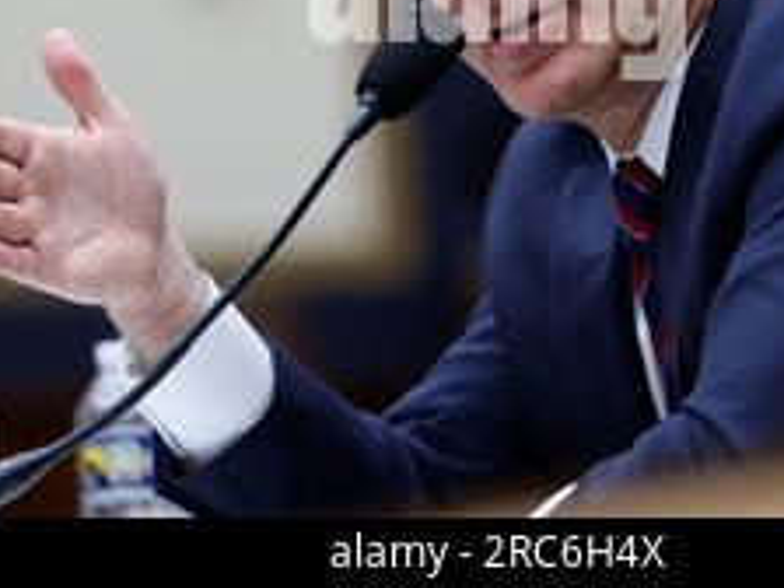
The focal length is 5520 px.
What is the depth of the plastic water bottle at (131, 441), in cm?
524.4
